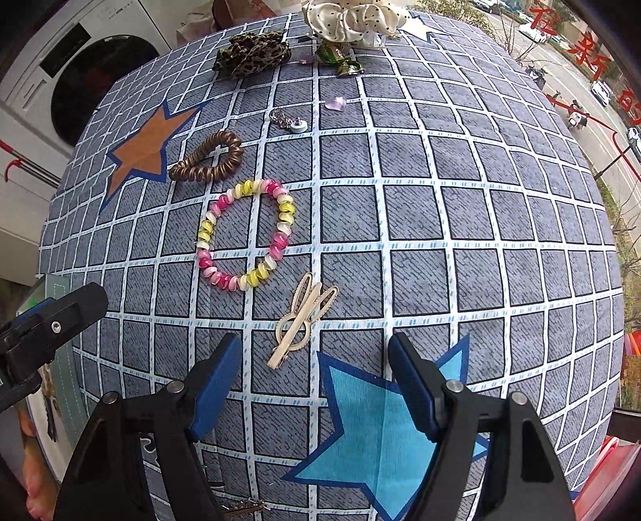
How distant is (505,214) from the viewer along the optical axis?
12.8cm

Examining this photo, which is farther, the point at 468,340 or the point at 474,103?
the point at 474,103

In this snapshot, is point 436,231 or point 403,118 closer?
point 436,231

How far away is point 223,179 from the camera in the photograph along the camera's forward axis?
162 mm

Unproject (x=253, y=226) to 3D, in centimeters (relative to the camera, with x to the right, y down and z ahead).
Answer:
(-3.8, -3.0, 15.0)

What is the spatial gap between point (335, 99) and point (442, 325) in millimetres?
185

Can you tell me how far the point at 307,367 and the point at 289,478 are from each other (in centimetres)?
7.8

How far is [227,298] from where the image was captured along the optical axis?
0.468 ft

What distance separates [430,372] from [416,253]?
7.4cm

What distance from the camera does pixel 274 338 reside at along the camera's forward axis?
134mm

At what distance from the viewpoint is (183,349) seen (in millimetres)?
139

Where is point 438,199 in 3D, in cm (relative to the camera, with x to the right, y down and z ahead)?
(7.9, -4.7, 13.7)

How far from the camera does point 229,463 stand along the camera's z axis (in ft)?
0.39

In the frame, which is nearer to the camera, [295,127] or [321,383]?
[321,383]

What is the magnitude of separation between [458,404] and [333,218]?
116 millimetres

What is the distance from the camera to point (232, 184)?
0.16 meters

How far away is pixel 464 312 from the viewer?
12.1 centimetres

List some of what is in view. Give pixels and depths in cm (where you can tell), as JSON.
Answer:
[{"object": "cream hair clip", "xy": [303, 316], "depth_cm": 13.1}, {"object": "white dotted scrunchie", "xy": [353, 17]}, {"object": "brown coil hair tie", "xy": [206, 158]}, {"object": "leopard scrunchie", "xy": [252, 52]}, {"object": "pink-yellow spiral bracelet", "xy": [244, 237]}]
